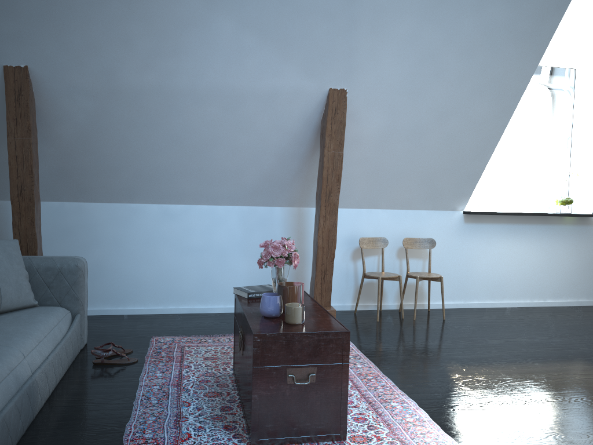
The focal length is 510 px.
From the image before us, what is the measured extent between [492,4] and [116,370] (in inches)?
135

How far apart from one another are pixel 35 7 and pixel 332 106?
2.06 m

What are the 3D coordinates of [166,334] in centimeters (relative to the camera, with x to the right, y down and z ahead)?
(-97, 84, 383)

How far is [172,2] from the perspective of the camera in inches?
128

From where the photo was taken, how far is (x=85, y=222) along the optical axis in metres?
4.29

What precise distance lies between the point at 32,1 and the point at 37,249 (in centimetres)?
166

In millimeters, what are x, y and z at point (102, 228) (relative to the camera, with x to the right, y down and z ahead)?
(-1634, 46, 4318)

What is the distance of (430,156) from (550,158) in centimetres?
1788

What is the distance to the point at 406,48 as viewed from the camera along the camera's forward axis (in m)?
3.69

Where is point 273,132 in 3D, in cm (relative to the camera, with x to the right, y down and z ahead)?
(-18, -71, 404)

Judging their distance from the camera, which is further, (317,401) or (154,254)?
(154,254)

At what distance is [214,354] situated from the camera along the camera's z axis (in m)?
3.39

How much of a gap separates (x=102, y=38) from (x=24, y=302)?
1.74 meters

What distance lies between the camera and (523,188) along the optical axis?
2002 cm

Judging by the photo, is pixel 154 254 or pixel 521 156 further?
pixel 521 156

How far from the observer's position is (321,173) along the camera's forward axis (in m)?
4.01

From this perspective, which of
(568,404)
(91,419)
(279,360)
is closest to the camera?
(279,360)

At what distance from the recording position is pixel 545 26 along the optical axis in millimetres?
3717

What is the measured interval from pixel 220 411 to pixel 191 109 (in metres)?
2.22

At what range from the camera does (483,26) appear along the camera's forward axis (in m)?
3.65

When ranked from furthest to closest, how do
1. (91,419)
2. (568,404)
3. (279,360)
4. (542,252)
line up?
(542,252) > (568,404) > (91,419) > (279,360)

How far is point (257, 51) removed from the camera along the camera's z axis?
3554 millimetres
